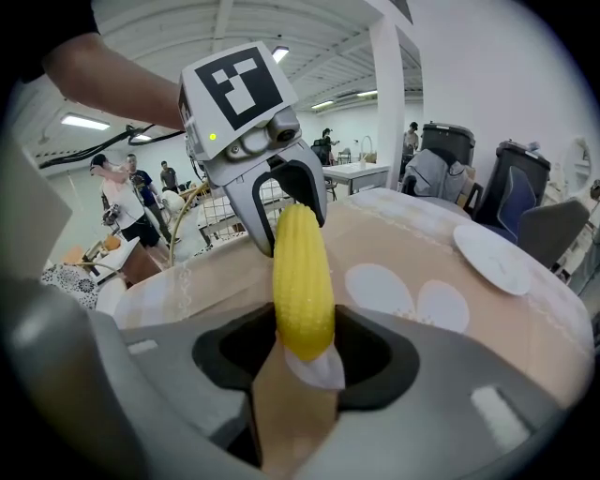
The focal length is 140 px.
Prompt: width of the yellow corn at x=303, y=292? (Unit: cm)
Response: Close to 4.3 centimetres.

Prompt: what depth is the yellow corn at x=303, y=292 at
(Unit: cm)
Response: It's 9.3 centimetres away.

